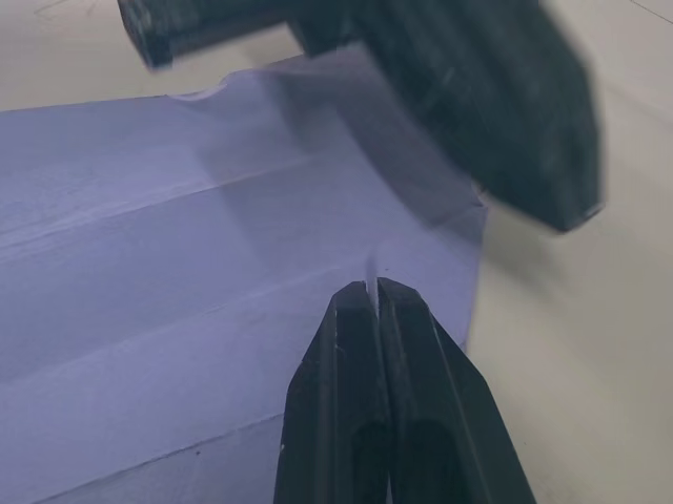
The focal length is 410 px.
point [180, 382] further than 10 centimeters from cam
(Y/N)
N
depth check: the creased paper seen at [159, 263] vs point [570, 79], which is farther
the creased paper seen at [159, 263]
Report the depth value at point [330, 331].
7 centimeters
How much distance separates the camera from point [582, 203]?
8 centimeters
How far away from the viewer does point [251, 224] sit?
11 centimeters
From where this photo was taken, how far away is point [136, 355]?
9 centimeters
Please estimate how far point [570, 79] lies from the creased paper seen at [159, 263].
10 centimeters
